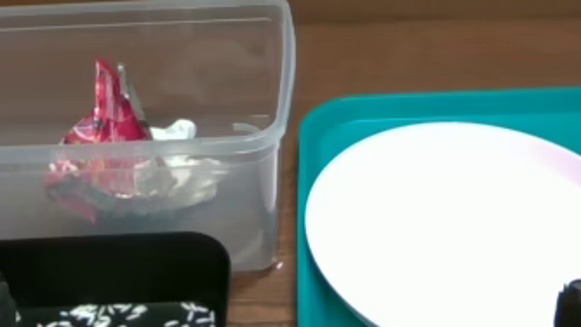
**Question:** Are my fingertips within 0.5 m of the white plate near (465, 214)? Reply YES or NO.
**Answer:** YES

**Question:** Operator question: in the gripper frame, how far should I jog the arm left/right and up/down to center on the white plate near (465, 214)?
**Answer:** right by 0.107 m and down by 0.137 m

